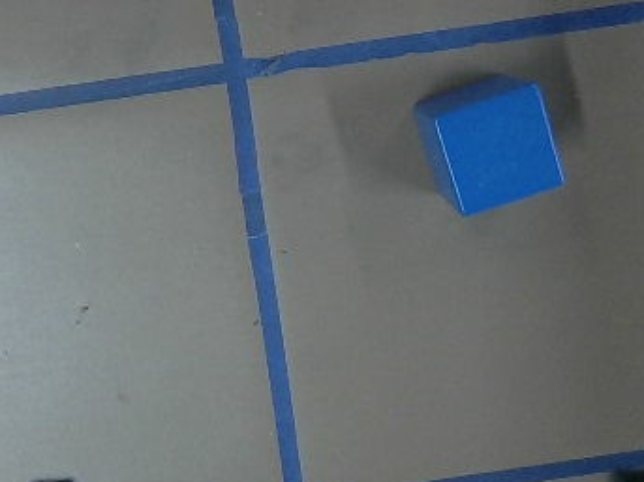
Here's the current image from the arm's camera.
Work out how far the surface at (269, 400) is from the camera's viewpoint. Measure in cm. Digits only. 46.8
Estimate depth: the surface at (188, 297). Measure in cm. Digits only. 45.0
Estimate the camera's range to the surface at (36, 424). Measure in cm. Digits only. 46.1
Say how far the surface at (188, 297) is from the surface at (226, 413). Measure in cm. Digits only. 6.8
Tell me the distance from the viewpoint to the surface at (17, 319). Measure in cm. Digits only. 44.5
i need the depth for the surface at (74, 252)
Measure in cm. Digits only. 43.8
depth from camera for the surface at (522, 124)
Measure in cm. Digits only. 38.9
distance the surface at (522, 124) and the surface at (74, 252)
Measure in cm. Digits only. 22.9
